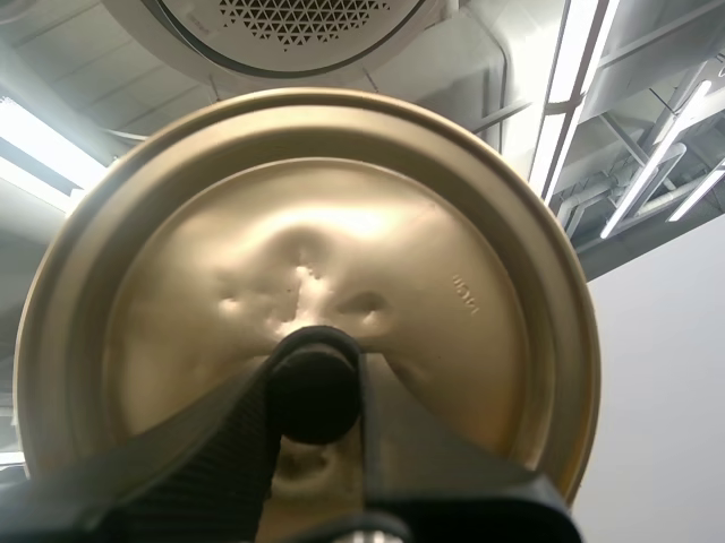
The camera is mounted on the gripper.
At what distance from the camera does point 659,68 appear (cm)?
261.9 cm

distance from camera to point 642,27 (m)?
2.244 m

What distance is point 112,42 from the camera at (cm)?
189.2 cm

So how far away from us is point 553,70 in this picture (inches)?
81.6 in

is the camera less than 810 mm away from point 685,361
Yes

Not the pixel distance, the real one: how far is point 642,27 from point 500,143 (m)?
0.917 m

